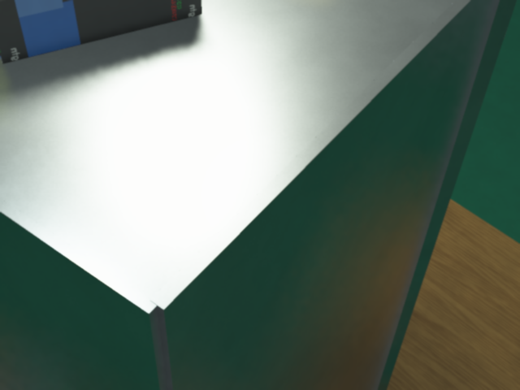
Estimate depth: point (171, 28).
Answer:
approx. 31.7cm
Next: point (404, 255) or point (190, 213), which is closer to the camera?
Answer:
point (190, 213)
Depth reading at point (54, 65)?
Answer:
approx. 29.6cm
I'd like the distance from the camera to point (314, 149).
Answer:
approx. 26.6cm
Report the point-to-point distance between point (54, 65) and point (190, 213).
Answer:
approx. 10.0cm
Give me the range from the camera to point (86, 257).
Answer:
approx. 23.0cm
